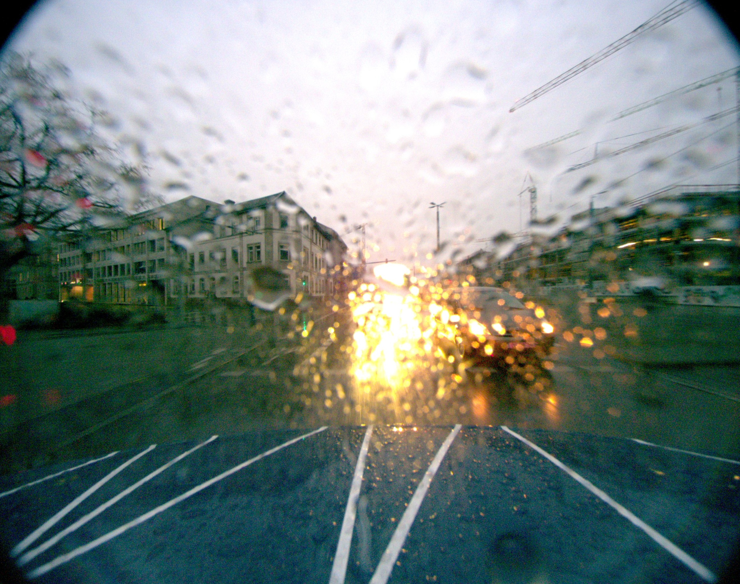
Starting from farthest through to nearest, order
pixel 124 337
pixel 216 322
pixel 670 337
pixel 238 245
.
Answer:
pixel 216 322
pixel 238 245
pixel 124 337
pixel 670 337

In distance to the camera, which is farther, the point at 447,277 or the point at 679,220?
the point at 679,220

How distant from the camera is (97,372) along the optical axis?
5.78 metres

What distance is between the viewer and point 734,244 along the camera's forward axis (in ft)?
129

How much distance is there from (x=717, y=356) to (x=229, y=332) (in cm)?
1439

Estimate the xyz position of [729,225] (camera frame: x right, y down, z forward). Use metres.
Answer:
(55.04, -10.65, 40.01)

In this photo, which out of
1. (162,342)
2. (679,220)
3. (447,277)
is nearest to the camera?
(162,342)

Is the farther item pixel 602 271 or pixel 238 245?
pixel 602 271

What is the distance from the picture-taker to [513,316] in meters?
5.62

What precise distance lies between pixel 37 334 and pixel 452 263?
3210 cm

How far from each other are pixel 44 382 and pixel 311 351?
17.6ft

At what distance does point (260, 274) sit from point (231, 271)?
19.9ft

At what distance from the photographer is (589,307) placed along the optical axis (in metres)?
26.4

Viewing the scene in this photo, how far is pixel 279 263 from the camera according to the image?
31.5 m

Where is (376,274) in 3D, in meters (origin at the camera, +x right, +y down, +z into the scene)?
(0.23, -0.97, 12.22)

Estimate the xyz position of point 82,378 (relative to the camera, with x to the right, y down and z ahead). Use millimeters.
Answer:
(-5999, 1740, 5385)

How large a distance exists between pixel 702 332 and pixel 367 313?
10906 millimetres

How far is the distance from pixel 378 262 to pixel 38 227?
30384mm

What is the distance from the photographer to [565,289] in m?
53.6

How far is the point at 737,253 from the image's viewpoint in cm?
4921

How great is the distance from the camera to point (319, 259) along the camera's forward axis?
4311cm

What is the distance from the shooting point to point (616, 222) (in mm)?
50373

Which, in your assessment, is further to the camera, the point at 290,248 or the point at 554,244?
the point at 554,244
